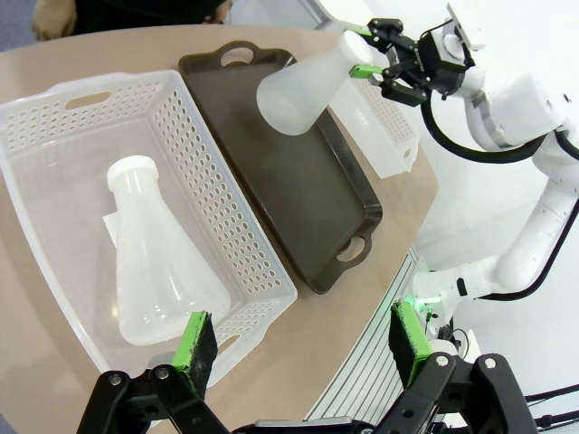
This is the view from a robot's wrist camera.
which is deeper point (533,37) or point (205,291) Point (533,37).
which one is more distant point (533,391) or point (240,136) Point (533,391).
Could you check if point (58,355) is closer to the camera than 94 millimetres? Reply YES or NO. NO.
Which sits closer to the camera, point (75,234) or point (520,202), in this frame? Point (75,234).
